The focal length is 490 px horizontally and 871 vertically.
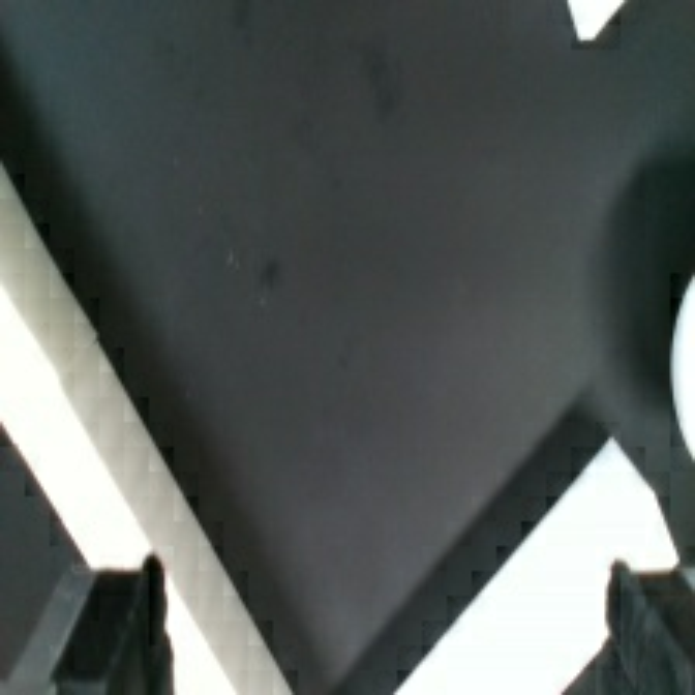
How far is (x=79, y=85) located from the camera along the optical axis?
0.588ft

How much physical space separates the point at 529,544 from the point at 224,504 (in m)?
0.13

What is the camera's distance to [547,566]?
7.87 inches

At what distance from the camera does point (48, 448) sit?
16.9 cm

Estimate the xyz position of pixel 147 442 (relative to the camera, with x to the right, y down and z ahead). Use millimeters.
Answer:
(-83, 23, 198)

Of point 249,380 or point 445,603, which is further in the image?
point 445,603

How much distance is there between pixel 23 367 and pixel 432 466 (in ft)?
0.50

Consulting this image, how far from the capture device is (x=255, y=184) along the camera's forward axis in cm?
18.8

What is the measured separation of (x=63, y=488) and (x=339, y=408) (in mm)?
102

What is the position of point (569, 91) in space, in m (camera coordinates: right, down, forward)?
(0.082, -0.054, 0.187)

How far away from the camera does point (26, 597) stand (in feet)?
0.69

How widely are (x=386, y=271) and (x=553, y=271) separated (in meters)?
0.07

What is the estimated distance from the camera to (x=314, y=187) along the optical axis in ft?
0.62

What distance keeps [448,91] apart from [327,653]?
0.478 ft

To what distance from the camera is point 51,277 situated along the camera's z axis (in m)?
0.18

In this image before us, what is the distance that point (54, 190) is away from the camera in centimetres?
18.5

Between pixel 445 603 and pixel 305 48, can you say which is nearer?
pixel 305 48

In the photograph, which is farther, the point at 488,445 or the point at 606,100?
the point at 488,445

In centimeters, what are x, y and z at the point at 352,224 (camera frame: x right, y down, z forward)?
(0.0, -2.6, 19.2)

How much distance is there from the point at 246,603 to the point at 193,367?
6.4 cm

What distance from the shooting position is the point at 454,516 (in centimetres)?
21.4
